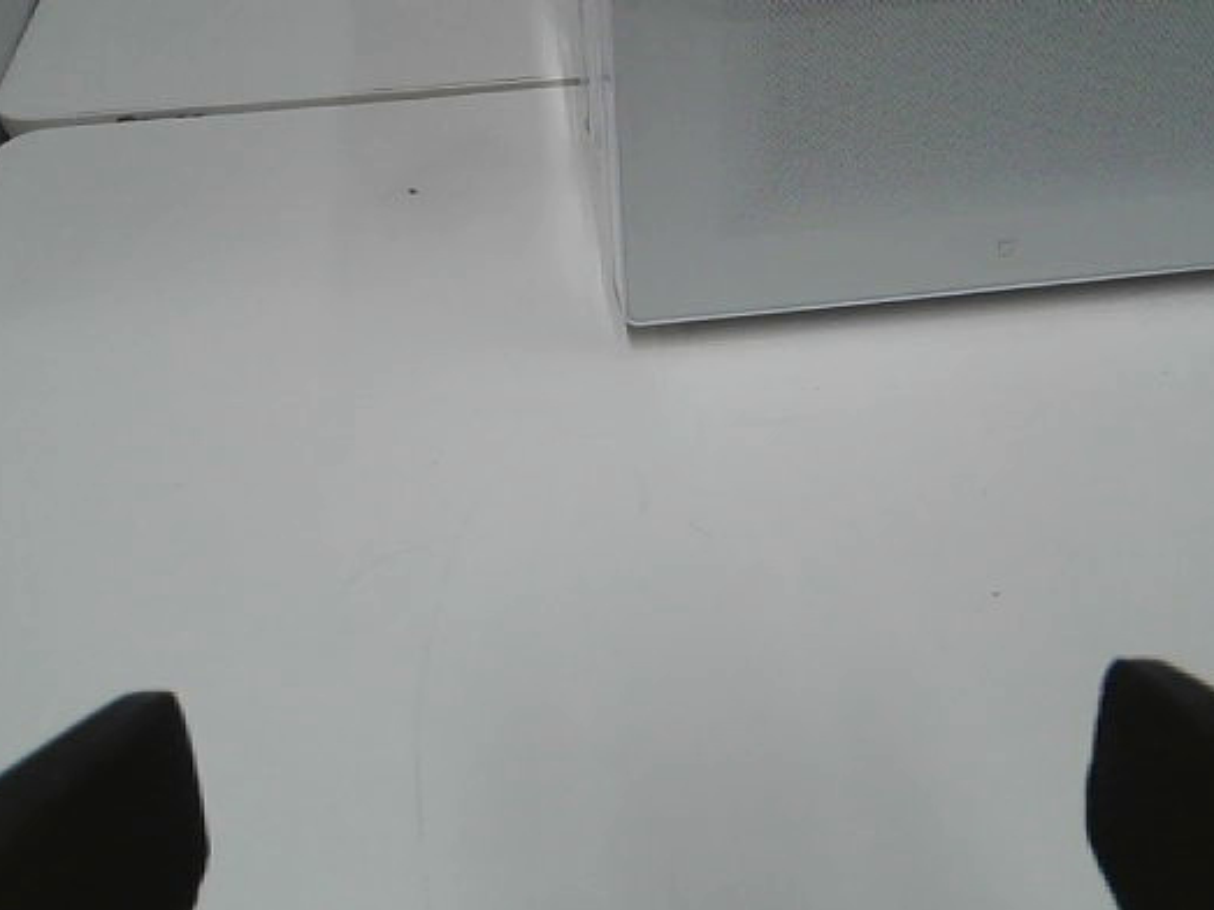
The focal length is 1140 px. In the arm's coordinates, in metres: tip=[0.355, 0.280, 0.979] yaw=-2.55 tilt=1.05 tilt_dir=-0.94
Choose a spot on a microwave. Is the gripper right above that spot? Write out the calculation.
Microwave: at (804, 152)
Where the gripper would land: below the picture
Gap right in the picture ≈ 0.059 m
Gap up in the picture ≈ 0.358 m
Picture right, in the arm's axes = (cos(yaw), sin(yaw)) = (cos(-2.55), sin(-2.55)) = (-0.830, -0.558)
Picture up, in the arm's axes = (-sin(yaw), cos(yaw)) = (0.558, -0.830)
Move = gap right * picture right + gap up * picture up = 0.059 * (-0.830, -0.558) + 0.358 * (0.558, -0.830) = (0.151, -0.330) m
Target = tip + move = (0.355, 0.280) + (0.151, -0.330) = (0.506, -0.050) m
Length of the move = sqrt(0.151^2 + (-0.330)^2) = 0.363 m
Lined up (within 0.02 m)? 0.363 >= 0.02, so no
